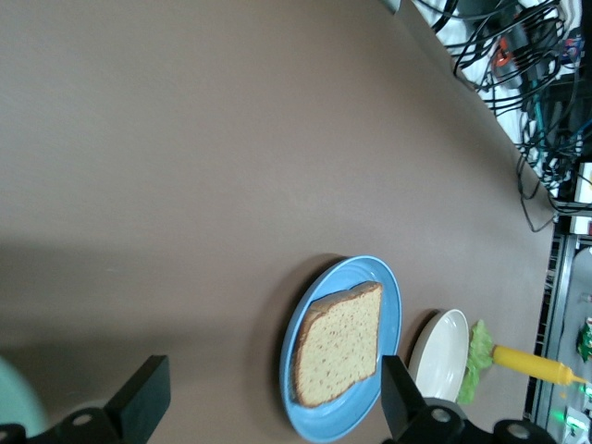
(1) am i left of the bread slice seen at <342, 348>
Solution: yes
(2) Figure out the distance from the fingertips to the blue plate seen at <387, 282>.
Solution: 296mm
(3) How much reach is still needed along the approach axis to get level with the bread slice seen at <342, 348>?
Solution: 202mm
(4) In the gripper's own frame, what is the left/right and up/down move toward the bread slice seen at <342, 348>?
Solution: right 55mm, then down 83mm
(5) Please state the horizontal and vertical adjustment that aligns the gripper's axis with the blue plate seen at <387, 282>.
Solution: right 117mm, then down 30mm
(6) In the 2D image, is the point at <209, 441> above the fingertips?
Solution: no
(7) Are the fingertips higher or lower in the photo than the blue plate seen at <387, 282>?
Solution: lower
